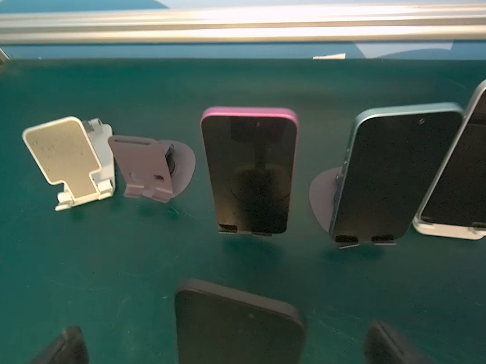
To crop the pink-edged black phone seen at 248,171 out of this picture while leaving the dark teal-edged phone seen at 389,173 in, which edge, right or left, should the crop come from?
left
Panning a tight window horizontally from the pink-edged black phone seen at 248,171 toward the dark teal-edged phone seen at 389,173: is that a pan to the left or right?
right
